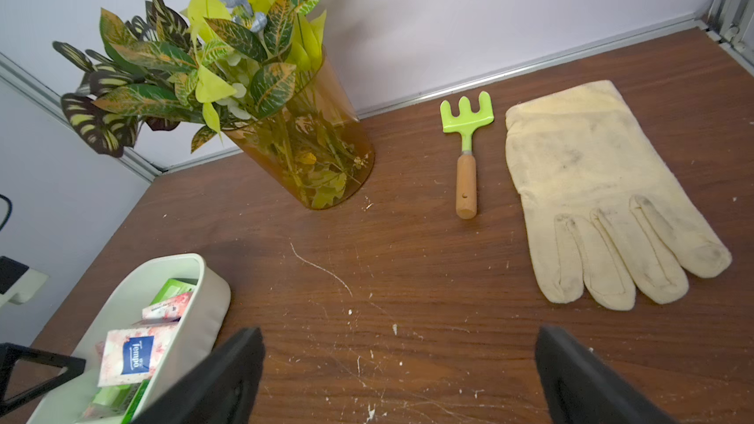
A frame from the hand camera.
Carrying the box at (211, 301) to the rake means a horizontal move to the right in the frame.
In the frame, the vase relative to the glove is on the left.
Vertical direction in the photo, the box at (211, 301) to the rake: up.
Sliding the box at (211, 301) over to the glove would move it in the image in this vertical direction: up.
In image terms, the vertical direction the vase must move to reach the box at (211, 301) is down.
